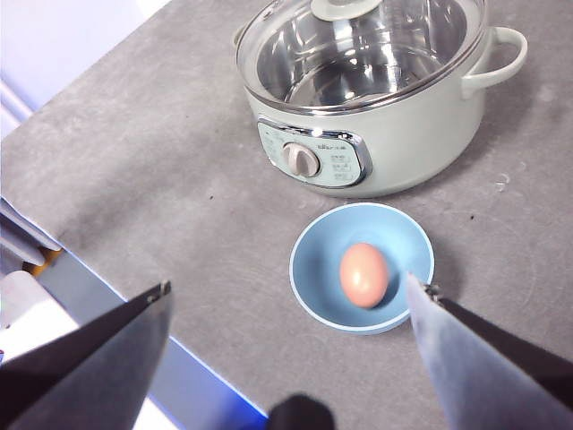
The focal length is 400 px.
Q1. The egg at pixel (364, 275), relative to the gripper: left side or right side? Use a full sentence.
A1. Compared with the jaws, the egg at pixel (364, 275) is off to the right.

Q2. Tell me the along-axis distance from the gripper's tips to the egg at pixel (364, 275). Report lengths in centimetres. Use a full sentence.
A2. Moving straight along its axis, the tool tip reaches the level of the egg at pixel (364, 275) after 19.1 cm.

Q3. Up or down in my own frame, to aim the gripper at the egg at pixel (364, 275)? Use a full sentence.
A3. In the gripper's frame, the vertical direction toward the egg at pixel (364, 275) is down.

